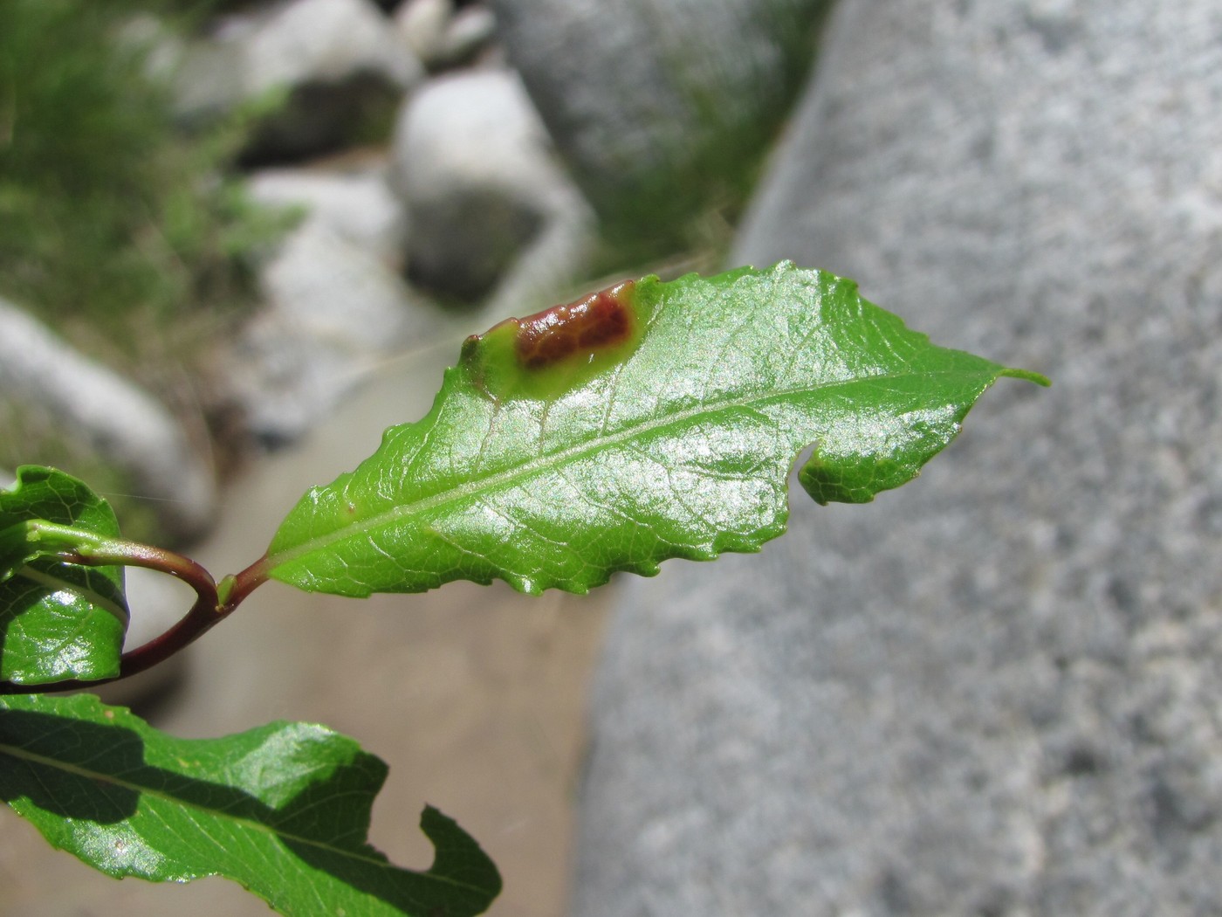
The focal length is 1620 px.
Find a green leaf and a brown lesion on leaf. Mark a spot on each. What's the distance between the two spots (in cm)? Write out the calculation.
Green leaf: at (638, 434), depth ≈ 12.6 cm
Brown lesion on leaf: at (556, 346), depth ≈ 12.8 cm
Gap across the image ≈ 1.0 cm
Depth gap = 12.8 - 12.6 = 0.2 cm
Straight-line distance = sqrt(gap across the image^2 + depth gap^2) = sqrt(1.0^2 + 0.2^2) = 1.0 cm
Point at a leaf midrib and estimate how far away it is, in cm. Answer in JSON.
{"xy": [573, 456], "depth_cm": 12.6}
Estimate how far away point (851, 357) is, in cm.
12.7
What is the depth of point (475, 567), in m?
0.126
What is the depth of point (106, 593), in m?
0.124
